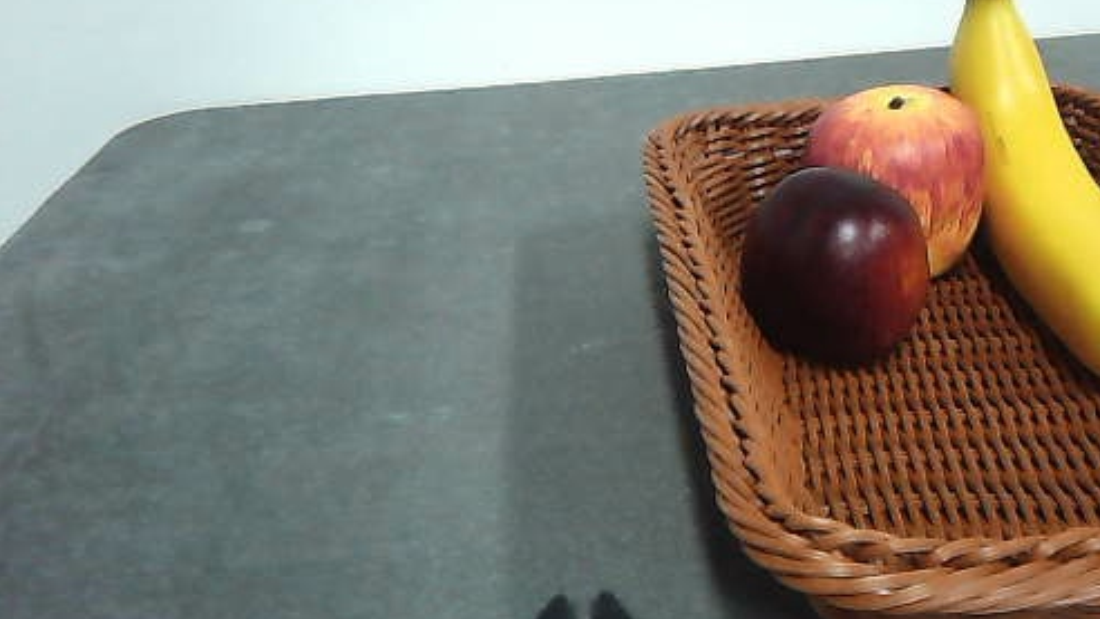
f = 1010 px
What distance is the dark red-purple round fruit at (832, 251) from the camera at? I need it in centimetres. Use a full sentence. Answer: From where the picture was taken, the dark red-purple round fruit at (832, 251) is about 32.8 centimetres away.
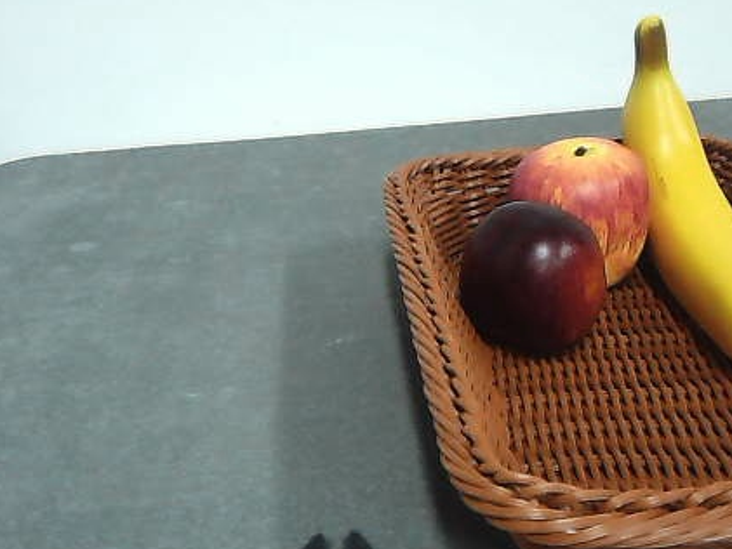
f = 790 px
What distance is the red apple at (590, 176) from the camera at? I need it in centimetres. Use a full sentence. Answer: From where the picture was taken, the red apple at (590, 176) is about 36.5 centimetres away.
